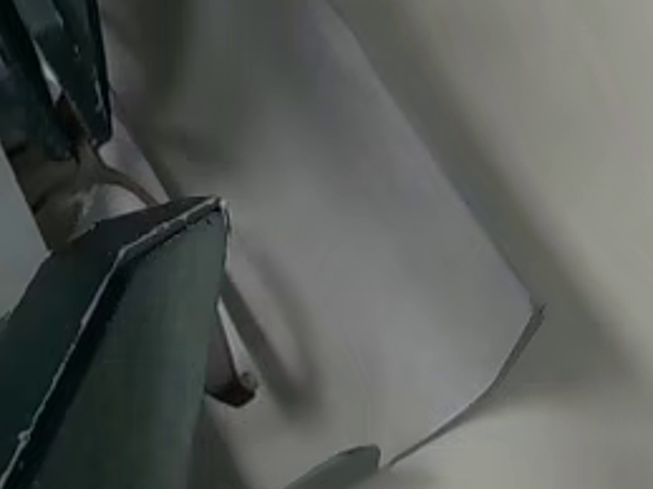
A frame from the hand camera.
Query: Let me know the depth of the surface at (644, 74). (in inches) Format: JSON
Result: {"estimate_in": 9.6}
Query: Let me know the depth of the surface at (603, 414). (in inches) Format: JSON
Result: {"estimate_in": 8.1}
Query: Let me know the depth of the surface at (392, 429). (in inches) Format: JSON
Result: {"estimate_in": 8.0}
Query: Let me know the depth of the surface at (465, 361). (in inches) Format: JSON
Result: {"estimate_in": 8.2}
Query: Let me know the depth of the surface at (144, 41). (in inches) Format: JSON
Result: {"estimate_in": 9.5}
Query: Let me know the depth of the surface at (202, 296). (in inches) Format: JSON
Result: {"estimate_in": 4.0}
